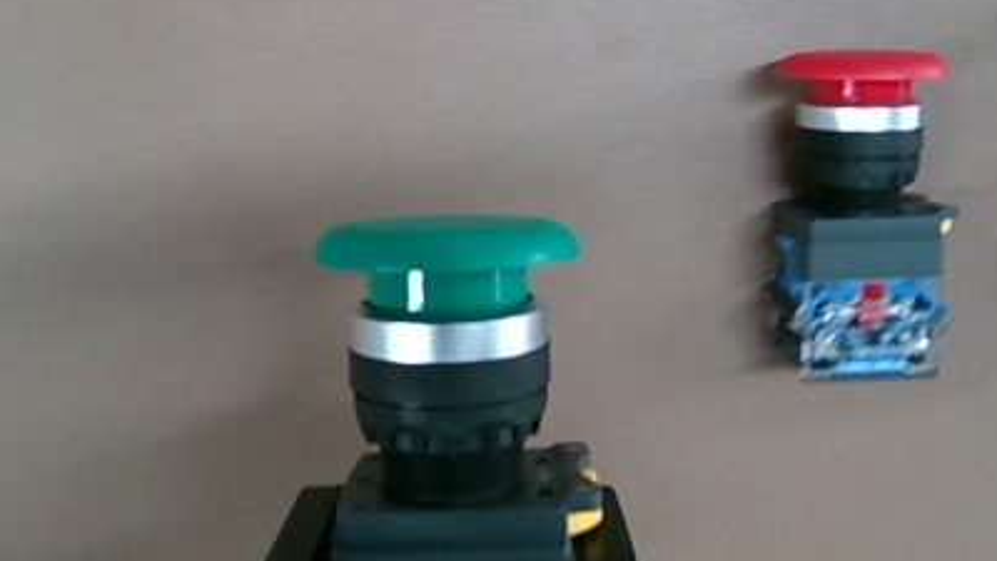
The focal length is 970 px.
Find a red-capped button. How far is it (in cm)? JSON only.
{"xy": [846, 76], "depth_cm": 21.7}
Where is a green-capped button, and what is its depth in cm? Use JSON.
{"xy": [434, 268], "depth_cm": 13.1}
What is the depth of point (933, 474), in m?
0.259
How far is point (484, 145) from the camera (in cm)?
24.6
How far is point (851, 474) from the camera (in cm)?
25.9
